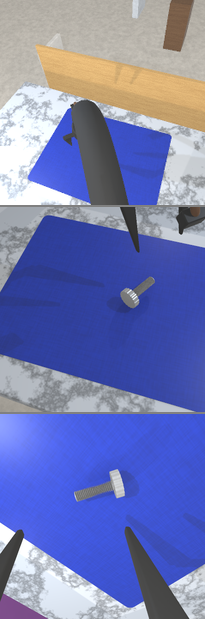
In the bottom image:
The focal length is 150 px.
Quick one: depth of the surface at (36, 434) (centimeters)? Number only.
23.8
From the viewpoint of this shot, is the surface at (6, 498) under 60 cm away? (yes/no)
yes
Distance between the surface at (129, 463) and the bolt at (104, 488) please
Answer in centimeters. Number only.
6.7
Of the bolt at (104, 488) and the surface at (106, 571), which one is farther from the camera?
surface at (106, 571)
